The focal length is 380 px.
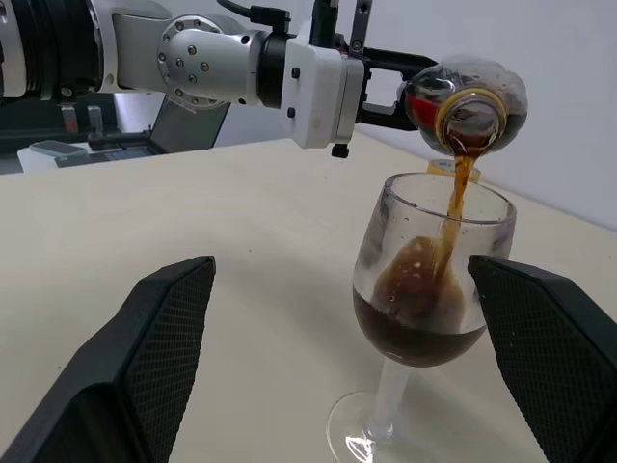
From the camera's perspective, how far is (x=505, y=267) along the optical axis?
0.292 feet

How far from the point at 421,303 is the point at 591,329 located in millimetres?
122

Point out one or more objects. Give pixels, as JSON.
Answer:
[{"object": "drink", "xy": [453, 208]}]

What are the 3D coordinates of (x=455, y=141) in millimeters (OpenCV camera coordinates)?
(76, -44, 188)

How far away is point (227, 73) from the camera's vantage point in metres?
0.25

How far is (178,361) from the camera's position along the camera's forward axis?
0.08 meters

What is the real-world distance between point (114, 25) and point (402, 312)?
248mm

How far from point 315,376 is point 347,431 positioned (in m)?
0.05

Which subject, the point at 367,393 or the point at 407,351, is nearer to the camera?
the point at 407,351

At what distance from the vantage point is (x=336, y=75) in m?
0.20

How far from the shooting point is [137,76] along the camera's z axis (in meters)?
0.26

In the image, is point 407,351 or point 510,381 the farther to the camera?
point 407,351

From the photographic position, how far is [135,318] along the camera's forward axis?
0.07m

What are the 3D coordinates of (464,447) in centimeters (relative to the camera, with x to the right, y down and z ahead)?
(10.9, 14.5, 25.3)

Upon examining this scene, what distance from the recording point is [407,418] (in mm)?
269

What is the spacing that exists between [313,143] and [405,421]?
20.2 centimetres

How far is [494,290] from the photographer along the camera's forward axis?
9.3 centimetres

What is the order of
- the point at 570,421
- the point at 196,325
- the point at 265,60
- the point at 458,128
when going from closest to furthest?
the point at 570,421 → the point at 196,325 → the point at 458,128 → the point at 265,60
